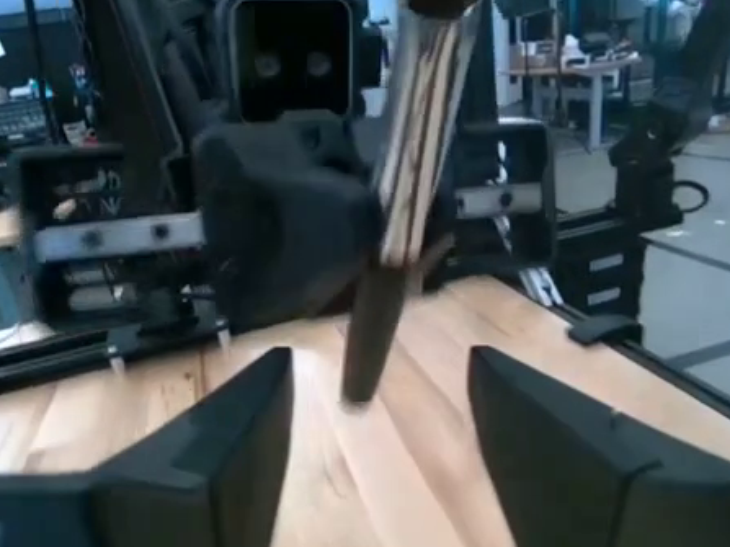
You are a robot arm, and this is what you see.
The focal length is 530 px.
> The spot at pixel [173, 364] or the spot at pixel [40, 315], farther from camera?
spot at pixel [173, 364]
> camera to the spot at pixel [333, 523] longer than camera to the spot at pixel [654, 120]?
no
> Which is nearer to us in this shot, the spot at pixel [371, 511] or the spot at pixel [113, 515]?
spot at pixel [113, 515]
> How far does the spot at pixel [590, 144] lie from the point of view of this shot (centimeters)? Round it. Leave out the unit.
426
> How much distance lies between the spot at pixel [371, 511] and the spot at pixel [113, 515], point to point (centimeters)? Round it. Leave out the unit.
30
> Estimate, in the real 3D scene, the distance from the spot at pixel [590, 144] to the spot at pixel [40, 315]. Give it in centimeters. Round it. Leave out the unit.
462
